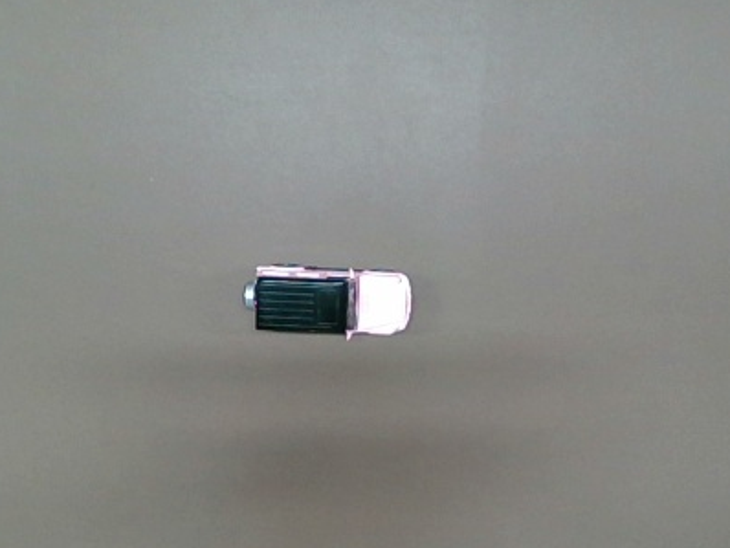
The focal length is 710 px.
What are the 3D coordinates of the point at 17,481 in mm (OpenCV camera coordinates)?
(-306, 182, 620)

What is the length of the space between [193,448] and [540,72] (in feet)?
1.41

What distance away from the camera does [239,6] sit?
1.889 ft

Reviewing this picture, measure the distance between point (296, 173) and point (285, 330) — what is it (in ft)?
0.43

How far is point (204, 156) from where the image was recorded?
0.59 metres

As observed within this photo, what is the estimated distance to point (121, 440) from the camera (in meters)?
0.61

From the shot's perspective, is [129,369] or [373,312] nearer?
[373,312]

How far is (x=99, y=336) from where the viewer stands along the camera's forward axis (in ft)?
1.99

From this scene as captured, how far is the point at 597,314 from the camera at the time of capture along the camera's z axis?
23.56 inches

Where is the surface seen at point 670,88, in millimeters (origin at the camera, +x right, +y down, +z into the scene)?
(249, -151, 578)

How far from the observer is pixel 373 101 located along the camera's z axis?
583 mm

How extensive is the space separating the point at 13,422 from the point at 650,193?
0.58 metres

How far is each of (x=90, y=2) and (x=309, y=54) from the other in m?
0.18

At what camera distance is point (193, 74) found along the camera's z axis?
58.2 centimetres

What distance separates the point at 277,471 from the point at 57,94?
14.30 inches

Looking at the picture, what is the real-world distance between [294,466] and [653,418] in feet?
1.04

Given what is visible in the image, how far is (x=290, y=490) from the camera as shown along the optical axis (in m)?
0.62

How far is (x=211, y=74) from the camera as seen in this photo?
58.2cm

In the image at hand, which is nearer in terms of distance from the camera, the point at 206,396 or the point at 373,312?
the point at 373,312

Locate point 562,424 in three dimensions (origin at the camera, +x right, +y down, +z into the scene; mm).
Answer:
(172, 131, 609)
